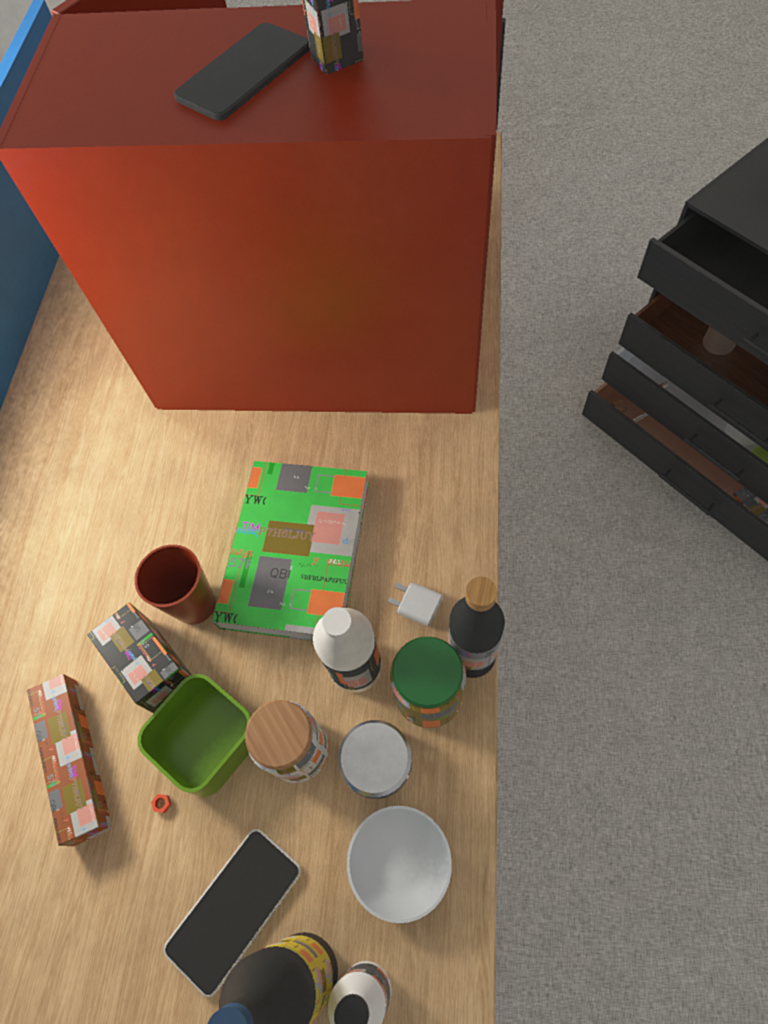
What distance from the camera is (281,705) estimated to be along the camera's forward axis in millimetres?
762

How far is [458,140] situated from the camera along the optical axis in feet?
2.160

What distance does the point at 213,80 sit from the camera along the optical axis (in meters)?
0.710

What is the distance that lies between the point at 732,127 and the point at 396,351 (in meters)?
2.221

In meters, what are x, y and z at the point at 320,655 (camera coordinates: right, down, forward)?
(-0.069, 0.156, 0.772)

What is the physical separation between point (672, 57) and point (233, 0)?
182.4 centimetres

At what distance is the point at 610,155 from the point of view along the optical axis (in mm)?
2426

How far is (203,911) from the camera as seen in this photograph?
77.8 centimetres

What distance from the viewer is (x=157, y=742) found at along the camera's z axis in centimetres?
86.9

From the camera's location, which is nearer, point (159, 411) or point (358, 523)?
point (358, 523)

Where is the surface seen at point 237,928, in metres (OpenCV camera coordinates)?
(-0.159, 0.452, 0.769)

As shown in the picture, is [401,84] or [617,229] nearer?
[401,84]

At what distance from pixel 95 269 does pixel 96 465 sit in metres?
0.324

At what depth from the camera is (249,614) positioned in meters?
0.902

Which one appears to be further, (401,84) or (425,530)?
(425,530)

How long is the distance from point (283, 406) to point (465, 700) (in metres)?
0.506

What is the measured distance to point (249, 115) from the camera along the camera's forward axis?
2.276 ft
